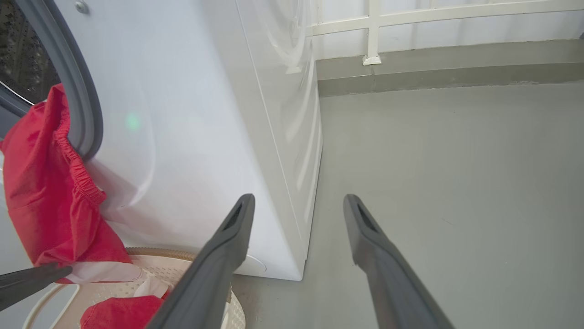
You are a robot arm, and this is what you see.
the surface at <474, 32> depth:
38 inches
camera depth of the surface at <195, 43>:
6 inches
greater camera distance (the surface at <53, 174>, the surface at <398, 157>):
The surface at <398, 157>
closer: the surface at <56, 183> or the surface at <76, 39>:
The surface at <76, 39>
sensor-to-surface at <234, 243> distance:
3 inches
